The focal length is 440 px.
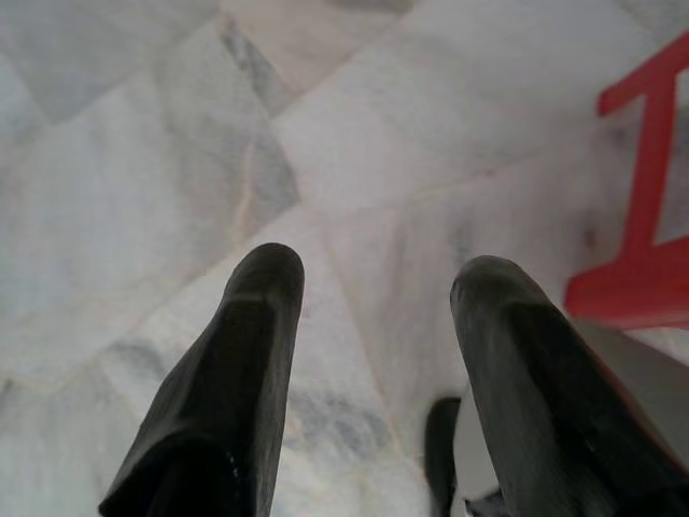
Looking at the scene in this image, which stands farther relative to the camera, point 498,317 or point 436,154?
point 436,154

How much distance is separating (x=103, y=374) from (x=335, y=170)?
425 millimetres

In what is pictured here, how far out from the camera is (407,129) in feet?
2.067

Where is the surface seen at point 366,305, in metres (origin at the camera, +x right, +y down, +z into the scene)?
(0.024, 0.060, 0.593)

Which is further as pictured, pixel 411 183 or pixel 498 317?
pixel 411 183

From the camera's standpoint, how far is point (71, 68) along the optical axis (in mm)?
750

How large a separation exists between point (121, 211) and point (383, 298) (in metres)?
0.400

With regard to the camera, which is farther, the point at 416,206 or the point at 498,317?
the point at 416,206

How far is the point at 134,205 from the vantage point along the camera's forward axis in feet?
2.089

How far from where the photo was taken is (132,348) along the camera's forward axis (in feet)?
1.983

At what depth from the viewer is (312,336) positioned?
590 millimetres

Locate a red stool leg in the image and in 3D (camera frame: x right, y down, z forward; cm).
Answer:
[646,214], at (31.2, -4.9, 45.9)

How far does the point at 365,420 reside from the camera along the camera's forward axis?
57.0 centimetres

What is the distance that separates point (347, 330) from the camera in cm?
58.9

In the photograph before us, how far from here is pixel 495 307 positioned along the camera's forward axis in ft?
0.264

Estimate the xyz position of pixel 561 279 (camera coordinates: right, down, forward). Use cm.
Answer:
(28.3, 2.4, 58.5)

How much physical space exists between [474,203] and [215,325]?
58.1cm

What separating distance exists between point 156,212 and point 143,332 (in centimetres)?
17.0
